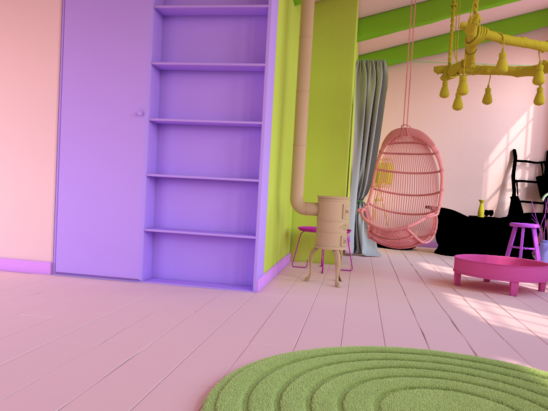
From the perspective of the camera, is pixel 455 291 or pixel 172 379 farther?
pixel 455 291

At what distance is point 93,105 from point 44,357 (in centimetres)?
267

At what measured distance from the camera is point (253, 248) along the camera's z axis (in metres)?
4.76

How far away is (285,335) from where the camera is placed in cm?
326

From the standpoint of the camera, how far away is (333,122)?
6.58 metres

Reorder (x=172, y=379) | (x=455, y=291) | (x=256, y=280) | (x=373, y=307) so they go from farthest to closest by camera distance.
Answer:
(x=455, y=291)
(x=256, y=280)
(x=373, y=307)
(x=172, y=379)

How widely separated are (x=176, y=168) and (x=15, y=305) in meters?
1.82

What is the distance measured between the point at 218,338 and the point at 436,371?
1.20 metres

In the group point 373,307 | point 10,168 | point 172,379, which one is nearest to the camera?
point 172,379

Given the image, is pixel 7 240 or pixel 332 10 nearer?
pixel 7 240

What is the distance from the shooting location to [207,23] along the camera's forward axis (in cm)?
478

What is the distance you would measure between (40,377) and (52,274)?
2659 millimetres

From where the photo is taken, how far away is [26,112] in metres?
4.81

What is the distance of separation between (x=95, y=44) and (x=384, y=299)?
3264mm

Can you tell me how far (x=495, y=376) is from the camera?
257 cm

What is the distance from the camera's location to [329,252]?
21.7 feet

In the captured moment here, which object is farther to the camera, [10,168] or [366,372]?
[10,168]

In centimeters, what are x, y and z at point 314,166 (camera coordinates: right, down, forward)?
(49, -46, 662)

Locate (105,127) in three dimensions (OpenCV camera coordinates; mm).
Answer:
(-1442, -670, 4675)

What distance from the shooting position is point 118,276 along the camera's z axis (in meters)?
4.69

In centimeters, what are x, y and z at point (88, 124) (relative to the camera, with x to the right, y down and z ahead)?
(-159, -70, 470)

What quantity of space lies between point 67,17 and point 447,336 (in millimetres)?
3964

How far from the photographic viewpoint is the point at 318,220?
5165 millimetres
